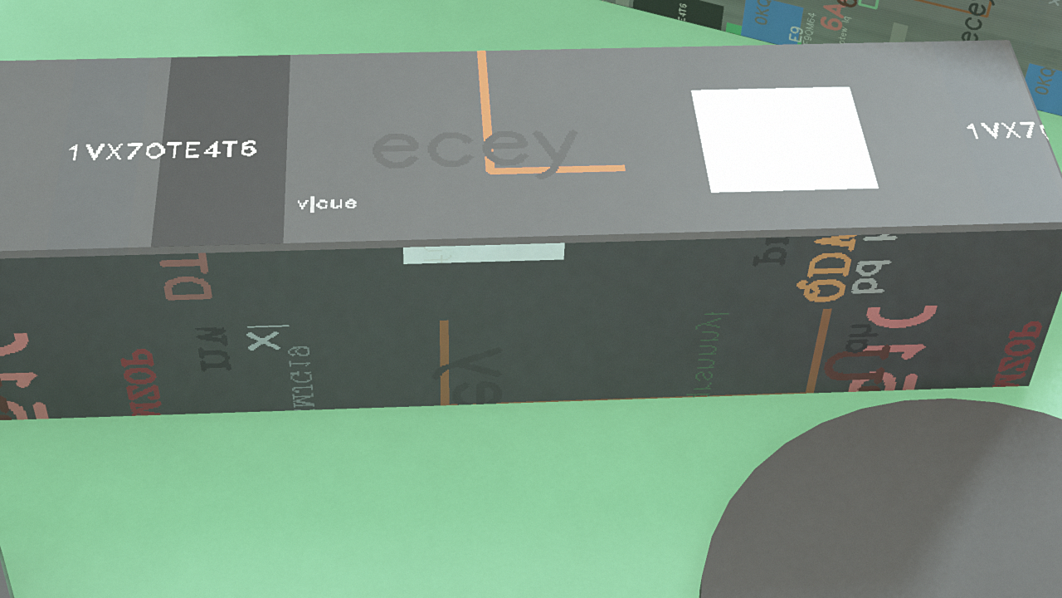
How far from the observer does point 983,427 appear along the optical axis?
0.983 ft

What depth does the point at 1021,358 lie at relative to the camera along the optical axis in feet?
1.001

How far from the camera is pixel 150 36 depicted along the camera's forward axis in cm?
37.0

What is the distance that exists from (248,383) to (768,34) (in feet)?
0.455

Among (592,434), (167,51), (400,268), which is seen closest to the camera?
(400,268)

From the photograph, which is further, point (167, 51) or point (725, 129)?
point (167, 51)

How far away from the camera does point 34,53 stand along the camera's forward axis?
0.365 meters

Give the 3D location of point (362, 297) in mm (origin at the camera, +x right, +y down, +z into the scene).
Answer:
(-26, 0, 284)

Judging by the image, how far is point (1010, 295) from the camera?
293 millimetres

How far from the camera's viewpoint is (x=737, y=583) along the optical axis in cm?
27.7

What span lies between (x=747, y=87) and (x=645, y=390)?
5.3 cm

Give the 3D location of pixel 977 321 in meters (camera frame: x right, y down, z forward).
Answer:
(0.073, 0.004, 0.298)

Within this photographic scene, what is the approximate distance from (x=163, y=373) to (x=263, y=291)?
0.025m

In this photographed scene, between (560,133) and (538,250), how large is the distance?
25 millimetres

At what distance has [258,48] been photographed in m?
0.368

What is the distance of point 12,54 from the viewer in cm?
36.5

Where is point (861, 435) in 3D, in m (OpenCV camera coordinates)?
(0.054, 0.022, 0.298)

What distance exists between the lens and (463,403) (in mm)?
304

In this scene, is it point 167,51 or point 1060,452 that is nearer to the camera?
point 1060,452

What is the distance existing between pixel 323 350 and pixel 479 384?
2.7 centimetres

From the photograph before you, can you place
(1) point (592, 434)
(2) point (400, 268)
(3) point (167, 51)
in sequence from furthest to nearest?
(3) point (167, 51)
(1) point (592, 434)
(2) point (400, 268)

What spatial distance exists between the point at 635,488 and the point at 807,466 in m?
0.028
